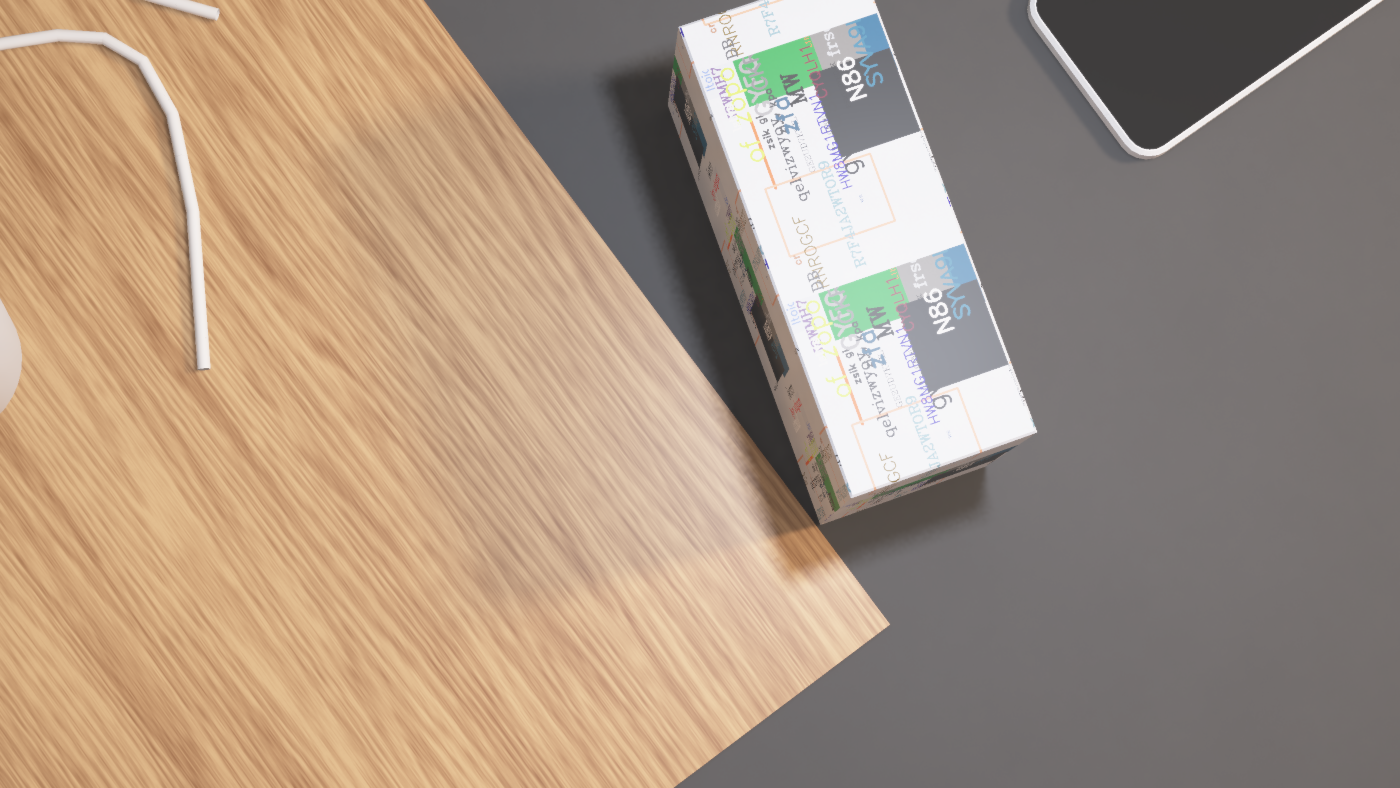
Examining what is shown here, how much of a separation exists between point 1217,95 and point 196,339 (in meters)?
0.382

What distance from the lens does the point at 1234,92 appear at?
2.813 feet

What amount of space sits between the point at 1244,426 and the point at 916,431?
16.7cm

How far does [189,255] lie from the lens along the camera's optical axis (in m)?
0.833

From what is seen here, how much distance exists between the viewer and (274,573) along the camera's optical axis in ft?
2.694

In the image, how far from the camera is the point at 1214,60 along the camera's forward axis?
859mm

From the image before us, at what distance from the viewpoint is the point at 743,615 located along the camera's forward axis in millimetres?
827

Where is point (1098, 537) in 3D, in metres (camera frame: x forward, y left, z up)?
(0.839, -0.144, -0.052)

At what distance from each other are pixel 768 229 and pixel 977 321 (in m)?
0.074

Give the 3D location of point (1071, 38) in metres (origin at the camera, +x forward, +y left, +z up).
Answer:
(0.857, -0.137, 0.131)

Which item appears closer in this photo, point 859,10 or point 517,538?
point 859,10

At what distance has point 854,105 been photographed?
75.7 centimetres

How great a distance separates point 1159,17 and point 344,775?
0.404m

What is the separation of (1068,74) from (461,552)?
0.284 meters

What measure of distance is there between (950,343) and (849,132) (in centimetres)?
7.6

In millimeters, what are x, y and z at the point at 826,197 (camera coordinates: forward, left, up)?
(752, -41, 64)

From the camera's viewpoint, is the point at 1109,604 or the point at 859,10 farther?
the point at 1109,604

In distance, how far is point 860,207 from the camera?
0.752 meters

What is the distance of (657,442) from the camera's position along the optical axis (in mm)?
835

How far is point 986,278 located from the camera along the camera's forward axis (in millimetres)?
851
